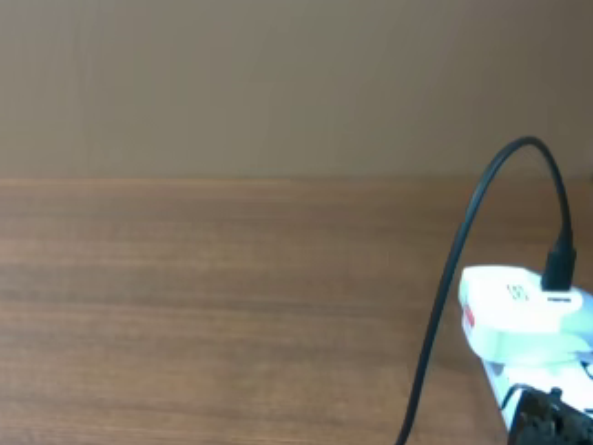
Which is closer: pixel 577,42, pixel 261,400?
pixel 261,400
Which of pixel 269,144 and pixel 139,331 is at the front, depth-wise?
Looks like pixel 139,331.
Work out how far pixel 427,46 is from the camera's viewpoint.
Around 58.6 cm.
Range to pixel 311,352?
Roughly 39.3 cm from the viewpoint.
